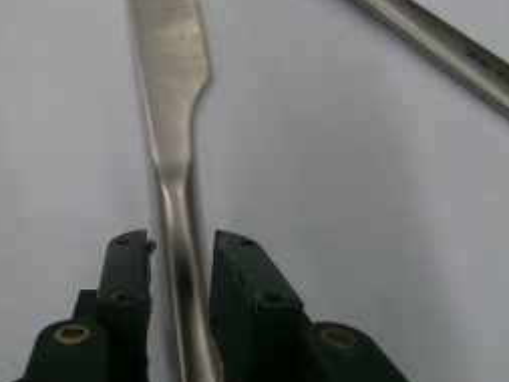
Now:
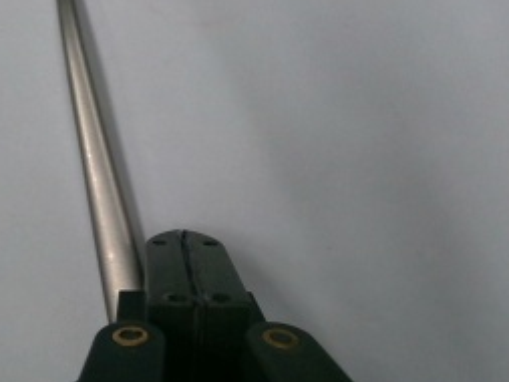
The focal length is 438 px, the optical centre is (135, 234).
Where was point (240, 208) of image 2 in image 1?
[273, 146]
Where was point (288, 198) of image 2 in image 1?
[313, 146]
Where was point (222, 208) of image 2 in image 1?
[259, 143]
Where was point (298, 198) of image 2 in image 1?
[321, 148]
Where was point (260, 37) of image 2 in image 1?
[317, 10]
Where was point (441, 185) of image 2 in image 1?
[430, 161]
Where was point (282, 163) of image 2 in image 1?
[314, 117]
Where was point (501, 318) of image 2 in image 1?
[452, 272]
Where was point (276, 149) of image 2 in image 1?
[312, 105]
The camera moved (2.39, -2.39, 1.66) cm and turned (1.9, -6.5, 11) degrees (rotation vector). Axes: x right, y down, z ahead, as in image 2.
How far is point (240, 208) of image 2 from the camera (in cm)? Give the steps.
Match in image 1: (273, 146)
Lens distortion: small
With the camera's turn undone = (273, 146) rotated by (-1.9, 6.5, -11) degrees = (309, 127)
Parallax in y = 127 - 208 = -81 px
Pixels from centre = 127 - 234 = -107 px
Depth = (focal length · move down - pixels from centre · move ahead) / parallax = (438 · (-2.39) - (-107) · 1.66) / (-81) = (-1046.82 - (-177.62)) / (-81) = -869.2 / (-81) = 10.7 cm
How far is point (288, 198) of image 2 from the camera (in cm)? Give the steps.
Match in image 1: (313, 146)
Lens distortion: small
With the camera's turn undone = (313, 146) rotated by (-1.9, 6.5, -11) degrees = (352, 118)
Parallax in y = 118 - 198 = -80 px
Pixels from centre = 118 - 234 = -116 px
Depth = (focal length · move down - pixels from centre · move ahead) / parallax = (438 · (-2.39) - (-116) · 1.66) / (-80) = (-1046.82 - (-192.56)) / (-80) = -854.26 / (-80) = 10.7 cm
